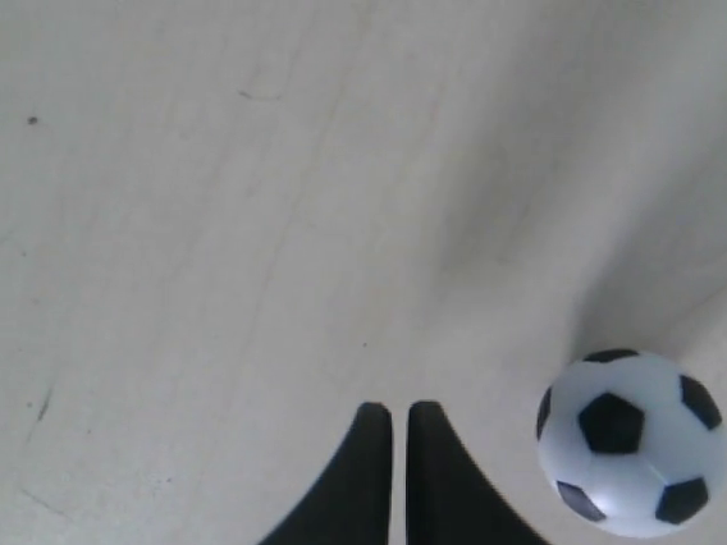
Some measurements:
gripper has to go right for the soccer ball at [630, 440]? yes
